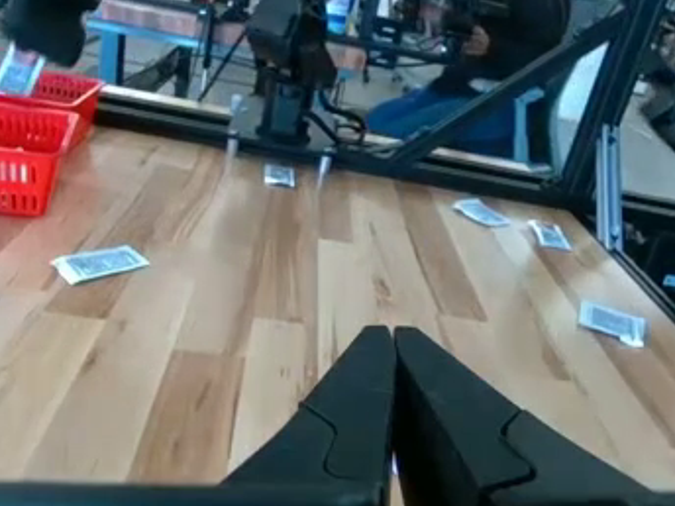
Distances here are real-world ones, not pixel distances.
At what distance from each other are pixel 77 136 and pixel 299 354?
386 millimetres

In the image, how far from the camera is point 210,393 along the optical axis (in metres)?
0.359

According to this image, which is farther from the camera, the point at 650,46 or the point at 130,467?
the point at 650,46

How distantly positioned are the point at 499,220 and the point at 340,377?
2.171ft

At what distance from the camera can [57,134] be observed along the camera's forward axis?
0.592 m

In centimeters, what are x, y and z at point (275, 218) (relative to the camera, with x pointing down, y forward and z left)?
(-3.2, 60.0, 5.8)

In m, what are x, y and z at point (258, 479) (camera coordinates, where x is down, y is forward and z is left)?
(0.020, 0.057, 0.007)

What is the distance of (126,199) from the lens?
572 mm

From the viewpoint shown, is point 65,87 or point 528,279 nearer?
point 528,279

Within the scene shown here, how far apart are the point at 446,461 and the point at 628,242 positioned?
80.8 centimetres

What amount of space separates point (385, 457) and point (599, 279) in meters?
0.614

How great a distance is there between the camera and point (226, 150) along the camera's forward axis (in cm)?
74.9

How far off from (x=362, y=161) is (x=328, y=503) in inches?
29.37

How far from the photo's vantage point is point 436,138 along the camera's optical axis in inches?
30.31

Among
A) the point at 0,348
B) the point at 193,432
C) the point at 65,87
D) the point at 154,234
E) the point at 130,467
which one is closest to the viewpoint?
the point at 130,467

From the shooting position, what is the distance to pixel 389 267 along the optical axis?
21.76 inches

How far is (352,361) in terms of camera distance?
8.9cm

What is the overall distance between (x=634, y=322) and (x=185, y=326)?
1.253ft

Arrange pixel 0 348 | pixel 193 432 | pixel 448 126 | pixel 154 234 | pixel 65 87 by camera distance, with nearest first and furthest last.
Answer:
1. pixel 193 432
2. pixel 0 348
3. pixel 154 234
4. pixel 65 87
5. pixel 448 126

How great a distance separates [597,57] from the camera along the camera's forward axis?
76.1 centimetres

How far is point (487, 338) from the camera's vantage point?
0.477m

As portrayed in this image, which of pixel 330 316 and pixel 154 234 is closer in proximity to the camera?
pixel 330 316

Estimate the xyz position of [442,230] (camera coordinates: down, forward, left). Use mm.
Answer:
(-23, 659, -109)
